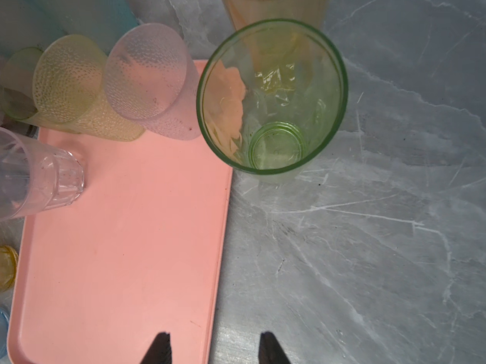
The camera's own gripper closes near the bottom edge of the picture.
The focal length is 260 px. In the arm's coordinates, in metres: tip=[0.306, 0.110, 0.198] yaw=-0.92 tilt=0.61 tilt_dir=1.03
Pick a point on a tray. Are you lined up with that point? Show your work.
Tray: pixel (118, 271)
Spot straight below the gripper: (266, 269)
Error right in the picture ≈ -0.177 m
Error up in the picture ≈ -0.010 m
Picture right, in the arm's axes = (cos(yaw), sin(yaw)) = (cos(-0.92), sin(-0.92)) = (0.606, -0.796)
Picture up, in the arm's axes = (-sin(yaw), cos(yaw)) = (0.796, 0.606)
Move = error right · picture right + error up · picture up = -0.177 · (0.606, -0.796) + (-0.010) · (0.796, 0.606) = (-0.115, 0.135) m
Goal = tip + move = (0.306, 0.110) + (-0.115, 0.135) = (0.191, 0.245) m
Length of the move = √((-0.115)² + 0.135²) = 0.177 m
Lined up (within 0.02 m)? 0.177 ≥ 0.02, so no
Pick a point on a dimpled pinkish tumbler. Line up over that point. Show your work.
Dimpled pinkish tumbler: pixel (152, 77)
Spot straight below the gripper: (266, 269)
Error right in the picture ≈ -0.080 m
Error up in the picture ≈ 0.153 m
Picture right, in the arm's axes = (cos(yaw), sin(yaw)) = (cos(-0.92), sin(-0.92)) = (0.606, -0.796)
Picture up, in the arm's axes = (-sin(yaw), cos(yaw)) = (0.796, 0.606)
Move = error right · picture right + error up · picture up = -0.080 · (0.606, -0.796) + 0.153 · (0.796, 0.606) = (0.073, 0.156) m
Goal = tip + move = (0.306, 0.110) + (0.073, 0.156) = (0.379, 0.266) m
Length of the move = √(0.073² + 0.156²) = 0.172 m
Lined up already (within 0.02 m)? 0.172 ≥ 0.02, so no
